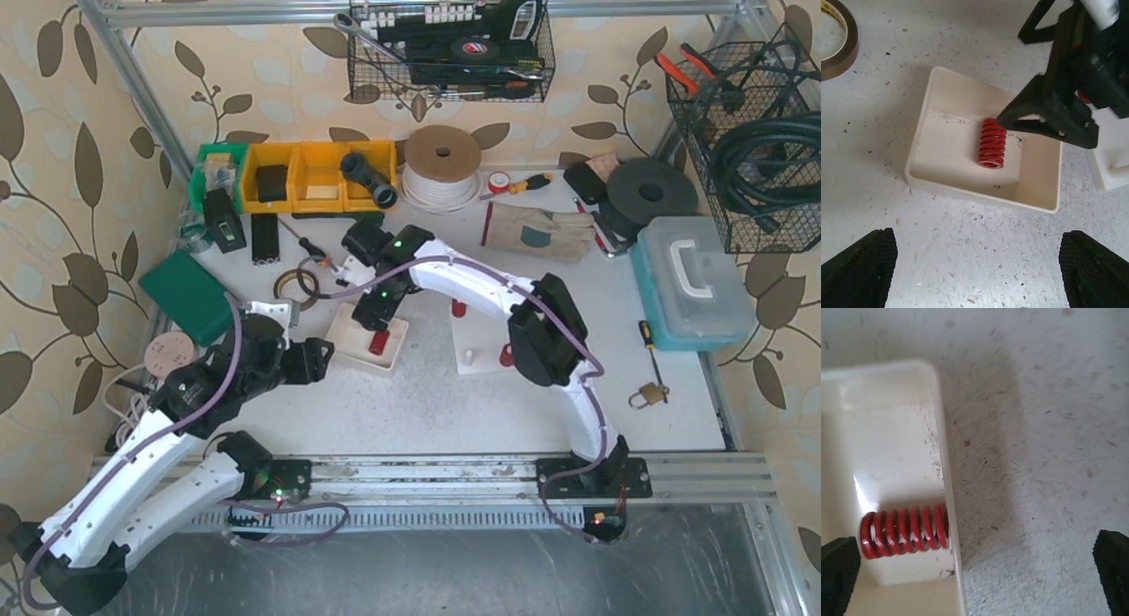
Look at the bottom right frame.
Which side of the fingers is the spring at pixel [903, 531] on, and how far over, in cm? Roughly is fine. Just the number. Use signs: + is right.
Answer: -4
How far ahead of your fingertips is the spring at pixel [903, 531], counting only the way the gripper faces, in cm? Roughly is fine. Just the number.
Answer: 4
